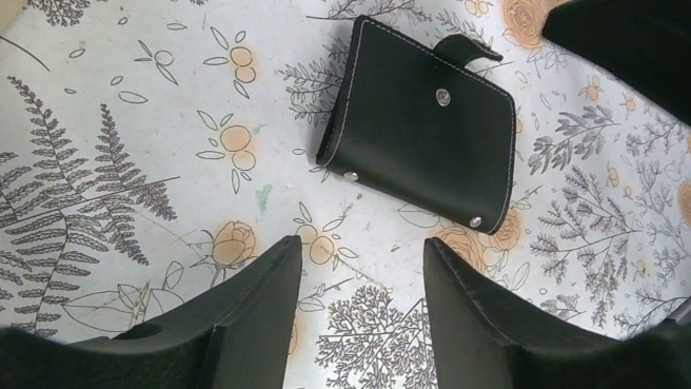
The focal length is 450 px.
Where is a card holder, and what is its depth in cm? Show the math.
Position in the image: (421, 125)
Opposite edges: (406, 201), (454, 35)
Span in the image = √((454 - 406)² + (201 - 35)²) = 173 px
Real span ≈ 8.6 cm
Distance = focal length × real span / span in the image = 450 × 8.6 / 173 = 22.4 cm
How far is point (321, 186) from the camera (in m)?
0.206
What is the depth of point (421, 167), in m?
0.212
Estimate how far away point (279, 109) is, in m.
0.201
